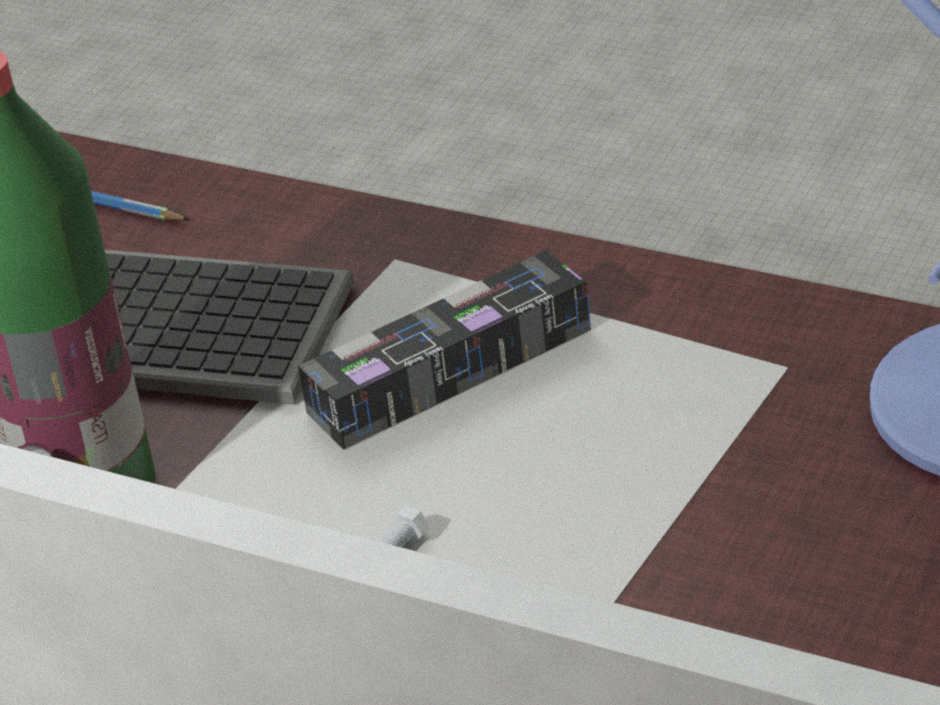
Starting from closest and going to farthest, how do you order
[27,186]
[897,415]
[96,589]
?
[96,589] < [27,186] < [897,415]

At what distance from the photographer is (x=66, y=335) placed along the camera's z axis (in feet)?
4.980

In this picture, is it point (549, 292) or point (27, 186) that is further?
point (549, 292)

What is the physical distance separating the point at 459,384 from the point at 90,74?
2.289 metres

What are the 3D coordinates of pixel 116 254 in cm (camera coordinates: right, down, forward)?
(-24.3, -6.7, 180.3)

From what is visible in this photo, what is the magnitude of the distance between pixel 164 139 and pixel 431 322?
208.3cm

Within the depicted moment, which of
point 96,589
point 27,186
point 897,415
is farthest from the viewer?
point 897,415

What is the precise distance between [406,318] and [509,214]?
180.1 cm

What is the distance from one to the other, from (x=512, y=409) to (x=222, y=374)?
0.191 metres

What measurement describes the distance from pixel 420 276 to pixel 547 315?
0.129 meters

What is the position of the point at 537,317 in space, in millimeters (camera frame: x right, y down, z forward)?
(43, -23, 1678)

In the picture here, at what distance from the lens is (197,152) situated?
3657mm

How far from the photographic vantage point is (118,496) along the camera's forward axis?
92.1cm

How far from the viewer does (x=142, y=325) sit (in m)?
1.737

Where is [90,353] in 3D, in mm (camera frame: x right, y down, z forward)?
(-222, 1, 1535)

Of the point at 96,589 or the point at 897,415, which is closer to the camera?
the point at 96,589

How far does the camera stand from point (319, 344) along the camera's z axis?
5.635 feet

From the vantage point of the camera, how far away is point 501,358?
167.9 cm

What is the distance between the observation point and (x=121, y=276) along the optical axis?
5.846 feet

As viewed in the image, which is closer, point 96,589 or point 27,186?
point 96,589

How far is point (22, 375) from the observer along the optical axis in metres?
1.530

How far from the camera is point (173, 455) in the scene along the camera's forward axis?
165.5 centimetres

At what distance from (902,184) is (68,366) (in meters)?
2.078
